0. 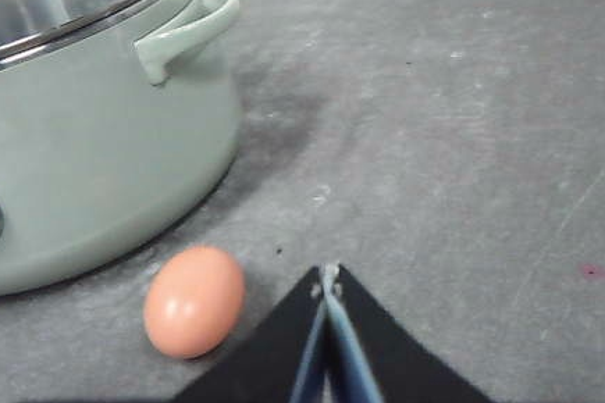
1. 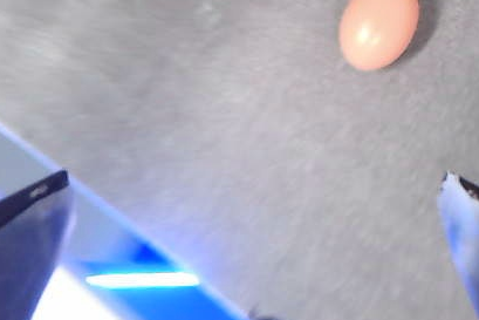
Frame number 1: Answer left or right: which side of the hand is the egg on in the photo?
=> Right.
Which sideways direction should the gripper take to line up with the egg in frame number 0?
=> Left.
